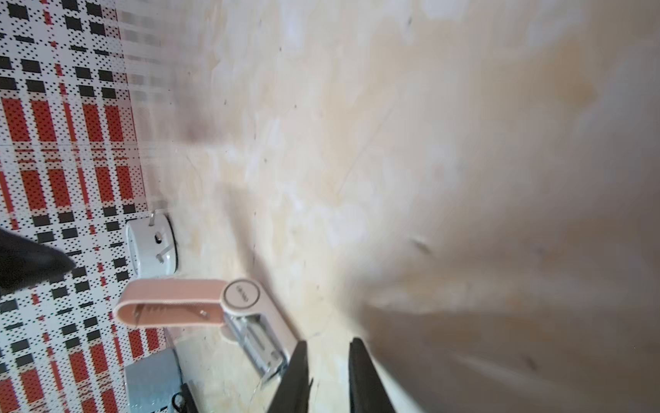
What's the distance to the silvery metal magazine at 262,346 from the camera position in centimeters? Number only. 13.7
Where along the depth axis is the surface at 401,342, counting from the camera in centimeters? Number only. 8.7
How far from the camera would you say the surface at 284,134 is in centimeters? Number only. 12.1
